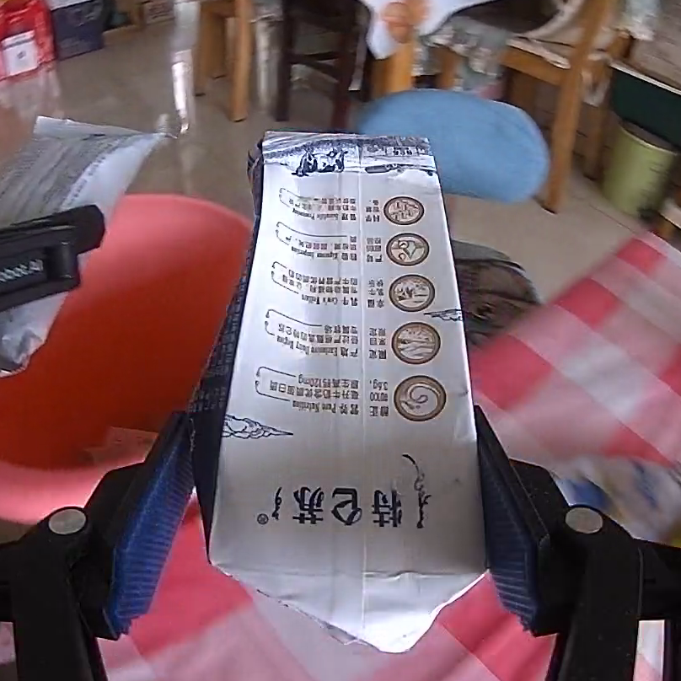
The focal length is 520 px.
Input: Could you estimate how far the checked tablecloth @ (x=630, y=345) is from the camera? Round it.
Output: About 13 inches.
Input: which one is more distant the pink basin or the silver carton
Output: The pink basin.
